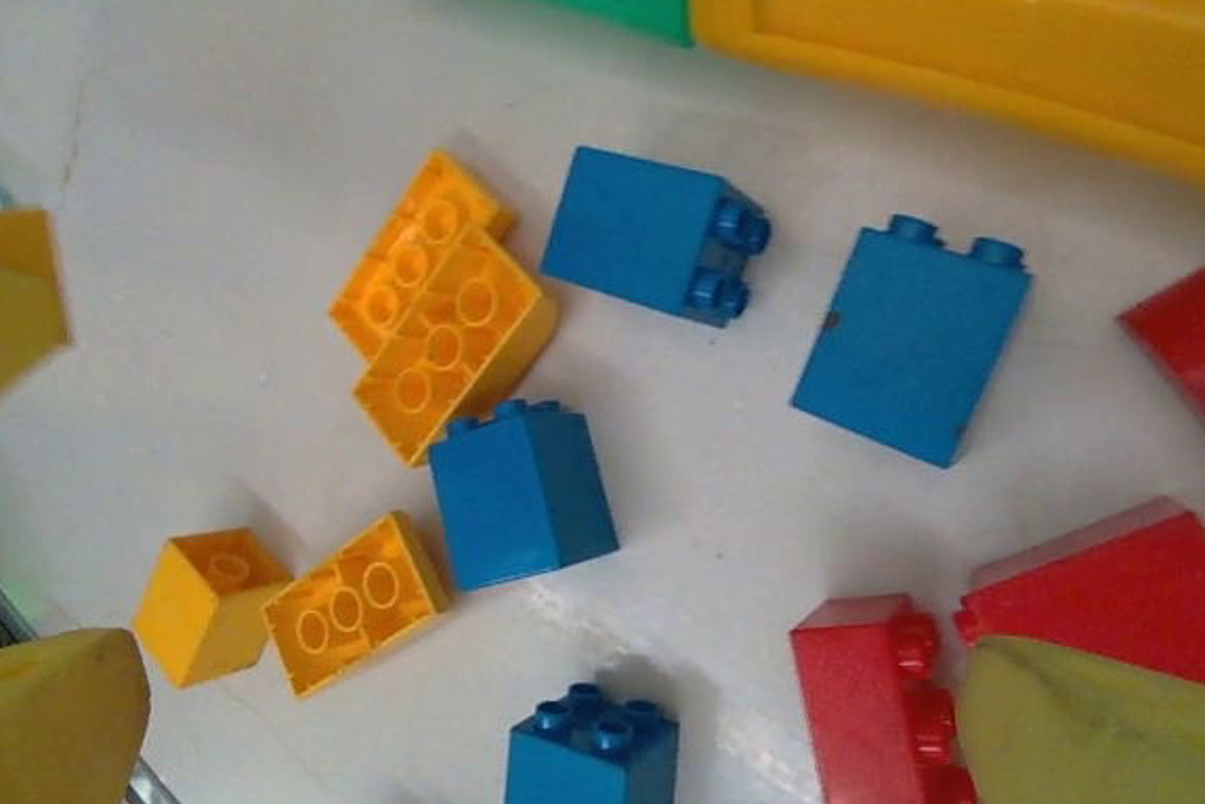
What's the small blue lego at (x=519, y=492)'s width? around 1.7 in
Where along the depth axis is the blue brick at (x=920, y=315), counting from the camera? around 6.1 in
Would a 3 in slot accommodate the blue brick at (x=920, y=315) widthwise? yes
Based on this photo, what's the distance between the blue brick at (x=920, y=315) and the red lego at (x=865, y=651)? around 2.6 in
Say the depth of the red lego at (x=865, y=651). around 6.2 in
